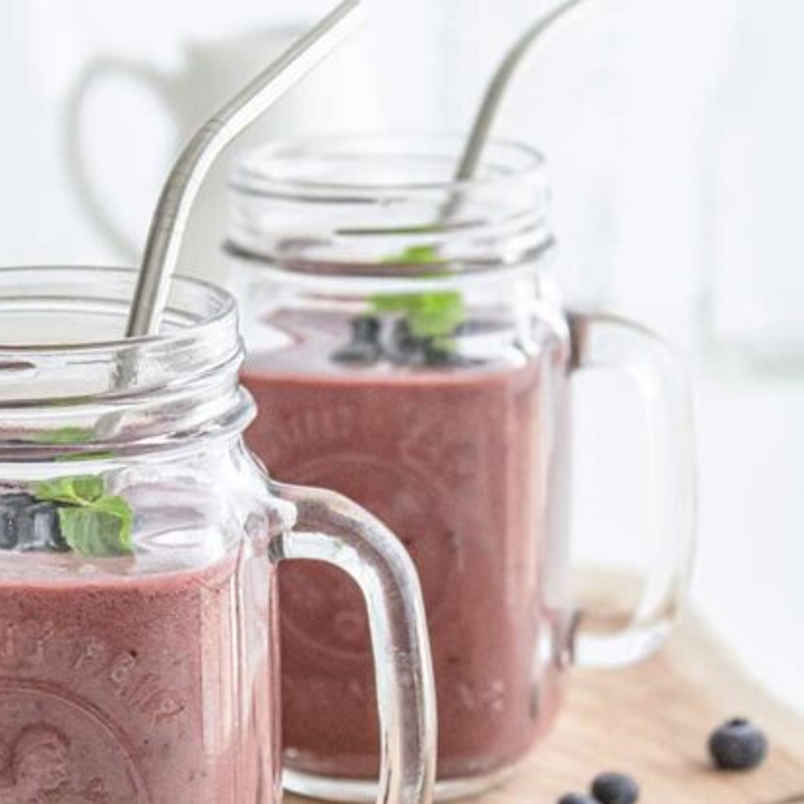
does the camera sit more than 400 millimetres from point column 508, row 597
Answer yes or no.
Yes
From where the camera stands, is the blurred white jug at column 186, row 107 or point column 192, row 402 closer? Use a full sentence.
Measured from the camera, the closer of the blurred white jug at column 186, row 107 and point column 192, row 402 is point column 192, row 402.
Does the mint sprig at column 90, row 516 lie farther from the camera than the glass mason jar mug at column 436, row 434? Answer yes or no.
No
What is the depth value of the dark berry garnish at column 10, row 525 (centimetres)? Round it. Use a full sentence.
The dark berry garnish at column 10, row 525 lies at roughly 64 centimetres from the camera.
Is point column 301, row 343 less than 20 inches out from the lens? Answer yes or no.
No
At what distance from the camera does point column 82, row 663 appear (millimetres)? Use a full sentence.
Point column 82, row 663 lies at roughly 632 millimetres from the camera.
